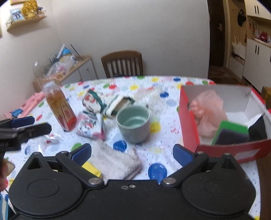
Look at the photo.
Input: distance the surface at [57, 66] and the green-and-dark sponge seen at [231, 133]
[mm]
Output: 1168 mm.
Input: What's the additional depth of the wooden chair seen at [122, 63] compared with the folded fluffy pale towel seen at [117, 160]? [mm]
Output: 979 mm.
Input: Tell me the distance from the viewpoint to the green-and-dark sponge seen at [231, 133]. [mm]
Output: 179 mm.
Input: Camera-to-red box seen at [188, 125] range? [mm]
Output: 262 mm.
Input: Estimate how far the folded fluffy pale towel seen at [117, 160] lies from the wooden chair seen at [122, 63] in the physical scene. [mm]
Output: 1184 mm.
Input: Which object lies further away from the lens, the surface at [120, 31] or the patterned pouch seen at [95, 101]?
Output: The surface at [120, 31].
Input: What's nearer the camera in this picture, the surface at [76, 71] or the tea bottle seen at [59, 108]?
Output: The tea bottle seen at [59, 108].
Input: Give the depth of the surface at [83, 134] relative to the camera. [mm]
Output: 373 mm.
